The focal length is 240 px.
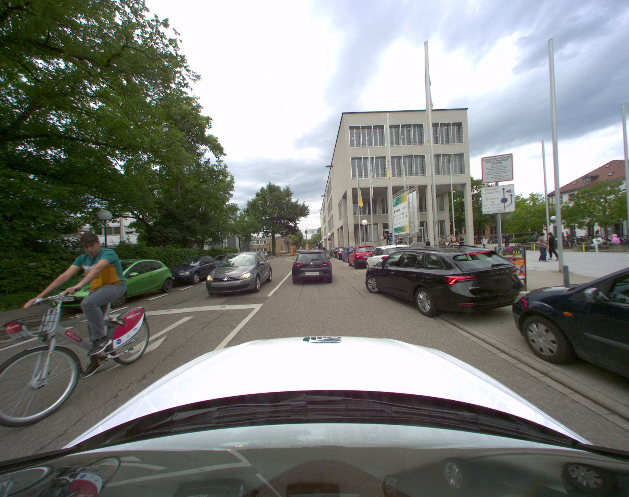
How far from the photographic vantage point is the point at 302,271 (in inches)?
368

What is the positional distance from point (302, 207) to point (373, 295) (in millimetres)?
52724

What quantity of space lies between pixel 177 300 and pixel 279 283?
380cm

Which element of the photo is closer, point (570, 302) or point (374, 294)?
point (570, 302)

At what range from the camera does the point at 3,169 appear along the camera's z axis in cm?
879

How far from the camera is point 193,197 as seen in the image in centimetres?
1933

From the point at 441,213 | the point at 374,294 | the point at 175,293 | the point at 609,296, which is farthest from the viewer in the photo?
the point at 441,213

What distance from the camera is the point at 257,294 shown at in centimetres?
773

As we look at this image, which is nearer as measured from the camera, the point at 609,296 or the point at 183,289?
the point at 609,296

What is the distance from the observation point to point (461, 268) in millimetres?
4370

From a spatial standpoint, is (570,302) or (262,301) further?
(262,301)

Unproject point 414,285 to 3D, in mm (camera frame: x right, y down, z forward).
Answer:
(2230, 870, 5483)

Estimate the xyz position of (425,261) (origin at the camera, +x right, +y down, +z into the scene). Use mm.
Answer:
(2391, 324, 5308)

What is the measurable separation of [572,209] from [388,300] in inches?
1081

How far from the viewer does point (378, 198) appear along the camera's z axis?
36.9 meters

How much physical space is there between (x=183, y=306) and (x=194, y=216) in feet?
49.3

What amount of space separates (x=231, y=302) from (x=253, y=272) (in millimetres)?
1607

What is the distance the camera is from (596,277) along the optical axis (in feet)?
8.00

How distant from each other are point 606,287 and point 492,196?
76128mm

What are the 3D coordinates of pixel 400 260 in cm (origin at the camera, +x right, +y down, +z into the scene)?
(215, 34, 618)

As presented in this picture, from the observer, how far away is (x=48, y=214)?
823 cm

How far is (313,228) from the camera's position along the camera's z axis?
5194 cm

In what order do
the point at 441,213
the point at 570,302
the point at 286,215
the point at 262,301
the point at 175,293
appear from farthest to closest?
1. the point at 286,215
2. the point at 441,213
3. the point at 175,293
4. the point at 262,301
5. the point at 570,302
